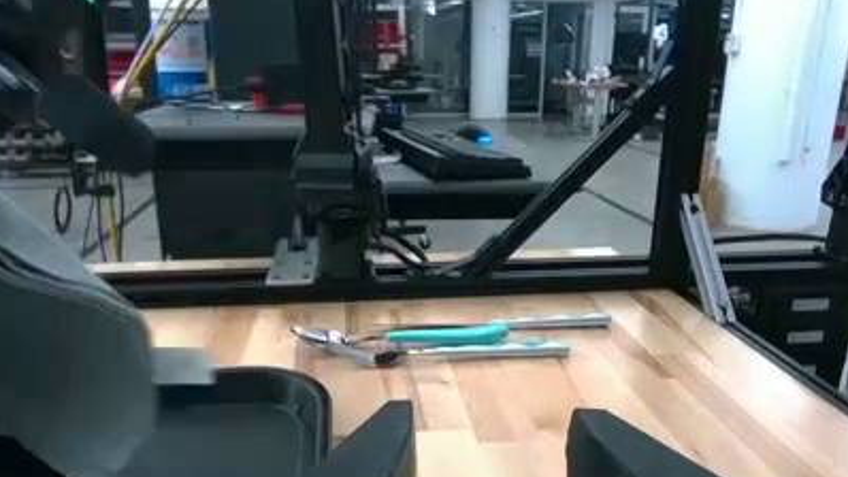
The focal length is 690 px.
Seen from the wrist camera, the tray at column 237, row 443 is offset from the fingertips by 13.9 centimeters left.
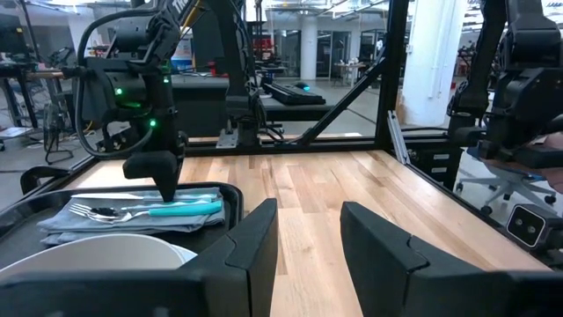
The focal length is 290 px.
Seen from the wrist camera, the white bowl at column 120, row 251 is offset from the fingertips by 16.9 centimeters left.
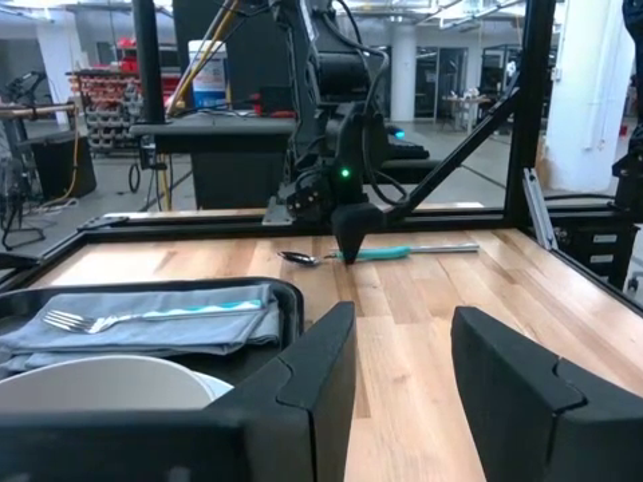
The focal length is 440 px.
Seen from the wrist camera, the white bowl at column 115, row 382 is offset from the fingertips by 17.3 centimeters left.
